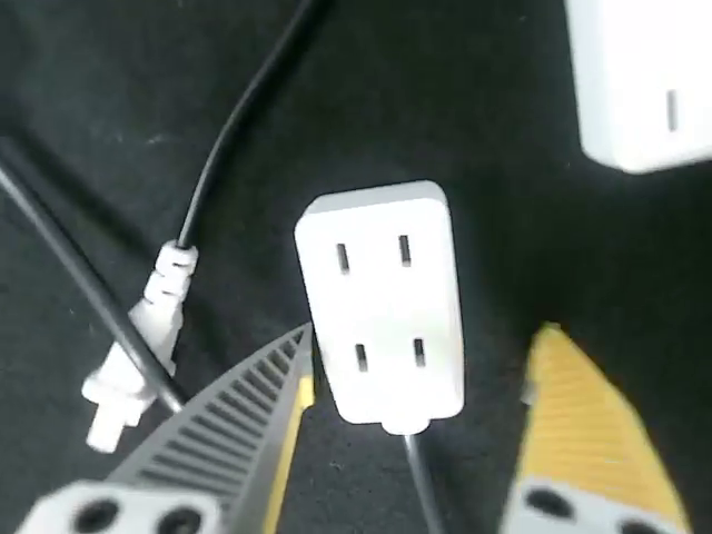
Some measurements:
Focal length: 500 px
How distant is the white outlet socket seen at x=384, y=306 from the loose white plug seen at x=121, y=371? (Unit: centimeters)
6.1 cm

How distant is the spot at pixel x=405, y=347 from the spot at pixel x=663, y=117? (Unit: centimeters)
6.1 cm

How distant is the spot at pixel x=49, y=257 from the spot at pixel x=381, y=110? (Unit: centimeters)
8.9 cm

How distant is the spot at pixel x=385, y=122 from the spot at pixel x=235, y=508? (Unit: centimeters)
7.7 cm

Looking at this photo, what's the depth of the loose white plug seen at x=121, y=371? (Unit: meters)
0.114 m

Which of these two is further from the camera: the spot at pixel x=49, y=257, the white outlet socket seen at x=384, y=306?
the spot at pixel x=49, y=257

